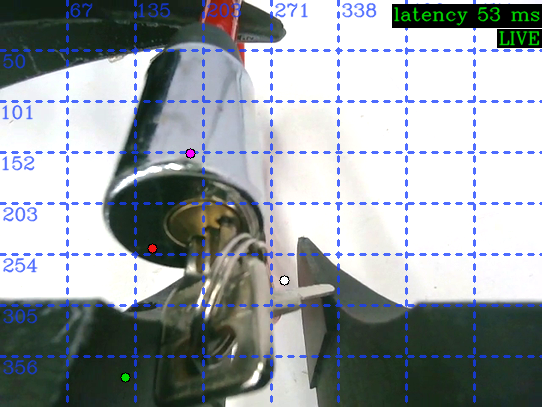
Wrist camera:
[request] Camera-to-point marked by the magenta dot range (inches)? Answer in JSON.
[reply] {"estimate_in": 2.7}
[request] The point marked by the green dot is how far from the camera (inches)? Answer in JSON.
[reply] {"estimate_in": 1.7}
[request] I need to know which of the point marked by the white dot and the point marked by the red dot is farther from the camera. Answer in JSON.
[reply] {"estimate": "point marked by the white dot"}
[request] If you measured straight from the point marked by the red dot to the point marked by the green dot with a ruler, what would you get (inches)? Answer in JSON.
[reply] {"estimate_in": 1.6}
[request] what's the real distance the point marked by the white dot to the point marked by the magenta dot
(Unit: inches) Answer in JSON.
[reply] {"estimate_in": 7.2}
